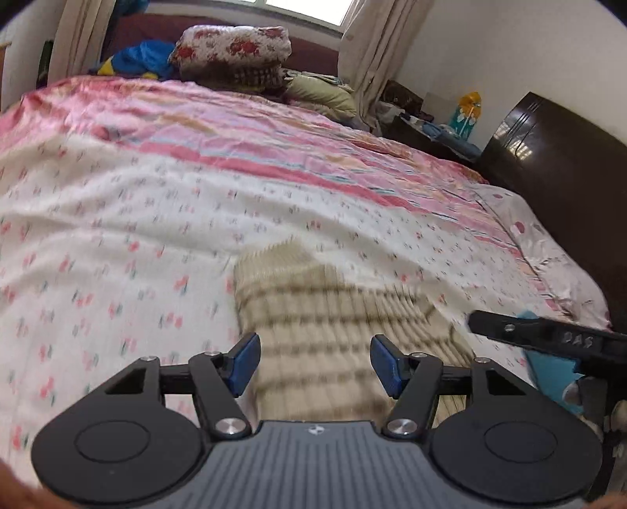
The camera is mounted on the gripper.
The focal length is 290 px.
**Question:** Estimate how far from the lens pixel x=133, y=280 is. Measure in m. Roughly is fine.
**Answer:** approx. 0.21 metres

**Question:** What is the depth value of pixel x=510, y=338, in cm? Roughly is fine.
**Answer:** approx. 17 centimetres

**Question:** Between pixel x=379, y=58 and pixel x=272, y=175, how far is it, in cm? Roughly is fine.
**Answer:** approx. 171 centimetres

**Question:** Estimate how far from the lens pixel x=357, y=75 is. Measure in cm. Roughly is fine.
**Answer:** approx. 155 centimetres

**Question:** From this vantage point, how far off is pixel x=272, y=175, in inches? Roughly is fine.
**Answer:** approx. 17 inches

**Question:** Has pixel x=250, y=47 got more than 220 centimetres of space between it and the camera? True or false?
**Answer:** false

